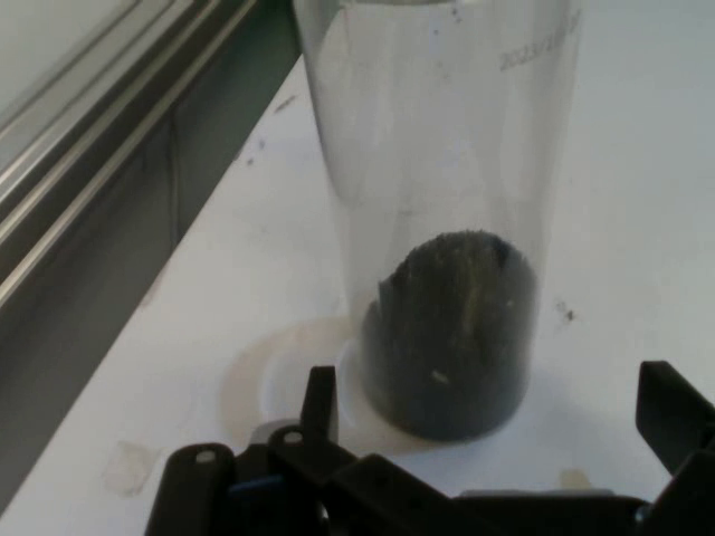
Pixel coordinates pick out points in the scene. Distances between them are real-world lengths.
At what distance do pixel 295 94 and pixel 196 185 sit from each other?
351mm

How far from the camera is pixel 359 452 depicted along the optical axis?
9.45 inches

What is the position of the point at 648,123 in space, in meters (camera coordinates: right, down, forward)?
(0.150, -0.075, 0.351)

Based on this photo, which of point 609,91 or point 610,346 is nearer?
point 610,346

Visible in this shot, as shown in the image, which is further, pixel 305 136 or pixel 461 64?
pixel 305 136

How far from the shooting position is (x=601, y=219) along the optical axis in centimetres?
30.8

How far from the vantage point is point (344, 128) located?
157 mm

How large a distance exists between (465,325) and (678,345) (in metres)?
0.106

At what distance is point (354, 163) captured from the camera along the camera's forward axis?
162mm

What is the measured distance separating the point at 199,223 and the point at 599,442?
0.212 meters

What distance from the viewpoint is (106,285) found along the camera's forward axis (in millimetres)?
611

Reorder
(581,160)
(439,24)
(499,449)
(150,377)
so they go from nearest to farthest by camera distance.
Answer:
1. (439,24)
2. (499,449)
3. (150,377)
4. (581,160)

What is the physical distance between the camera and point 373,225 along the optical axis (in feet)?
0.572

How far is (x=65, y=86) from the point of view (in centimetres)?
47.8

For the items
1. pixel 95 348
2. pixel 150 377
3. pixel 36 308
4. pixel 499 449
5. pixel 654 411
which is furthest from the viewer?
pixel 95 348

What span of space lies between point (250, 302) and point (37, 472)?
0.343 feet

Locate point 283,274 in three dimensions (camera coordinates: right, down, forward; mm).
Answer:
(-34, 3, 309)

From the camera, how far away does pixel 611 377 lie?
0.249 metres

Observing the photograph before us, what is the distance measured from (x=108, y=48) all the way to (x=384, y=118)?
0.430 metres

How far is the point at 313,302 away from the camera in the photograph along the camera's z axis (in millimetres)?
294

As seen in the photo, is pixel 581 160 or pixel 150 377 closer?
pixel 150 377

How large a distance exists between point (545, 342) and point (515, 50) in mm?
146

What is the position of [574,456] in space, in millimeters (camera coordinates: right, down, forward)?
(73, 63, 230)
